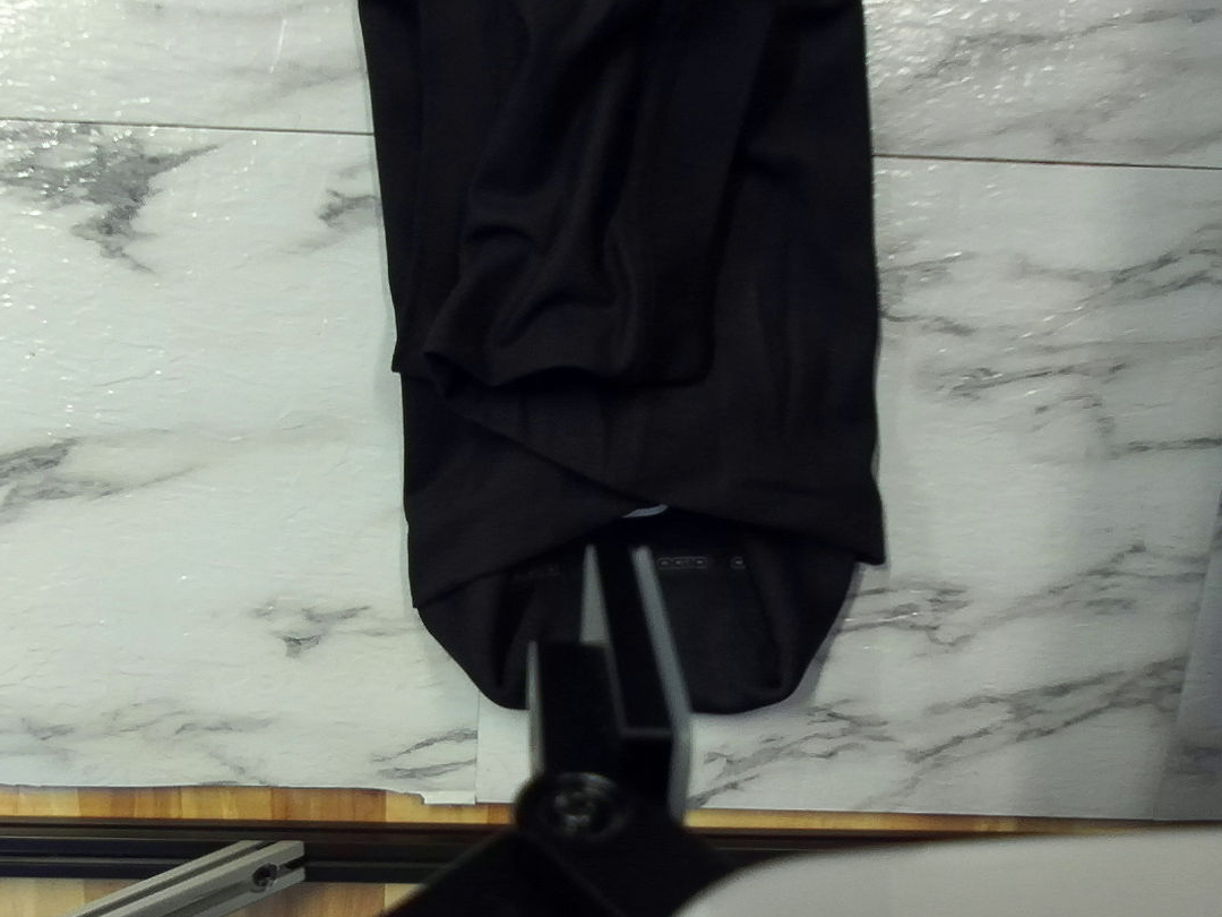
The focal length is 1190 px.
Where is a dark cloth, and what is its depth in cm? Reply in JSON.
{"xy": [618, 93], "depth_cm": 41.4}
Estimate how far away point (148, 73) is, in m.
0.444
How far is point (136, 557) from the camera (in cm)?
49.3
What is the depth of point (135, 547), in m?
0.493
